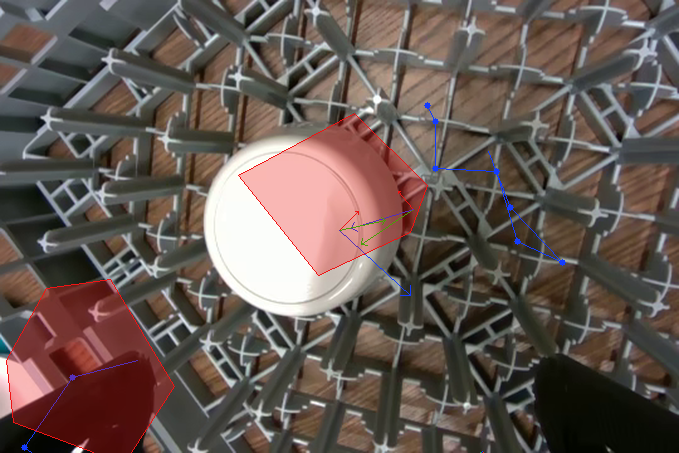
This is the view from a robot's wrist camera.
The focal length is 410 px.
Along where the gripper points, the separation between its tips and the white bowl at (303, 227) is 12.4 cm.
